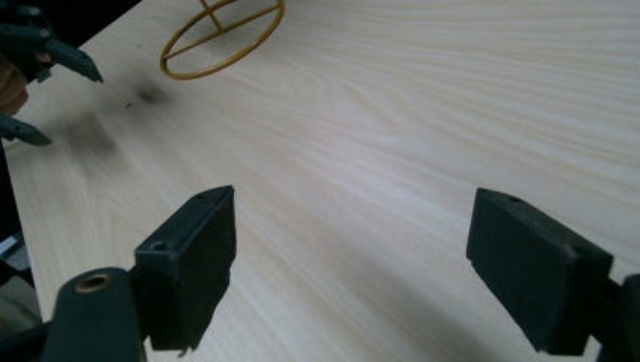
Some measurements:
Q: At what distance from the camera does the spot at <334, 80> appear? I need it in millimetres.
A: Approximately 251 mm
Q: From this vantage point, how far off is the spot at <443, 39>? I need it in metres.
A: Approximately 0.234 m
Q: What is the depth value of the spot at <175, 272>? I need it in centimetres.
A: Approximately 6.3 cm
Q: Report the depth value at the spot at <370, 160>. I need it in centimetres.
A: Approximately 19.7 cm
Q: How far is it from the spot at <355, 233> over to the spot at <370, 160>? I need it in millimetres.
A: Approximately 47 mm
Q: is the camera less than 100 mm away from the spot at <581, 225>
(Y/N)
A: N
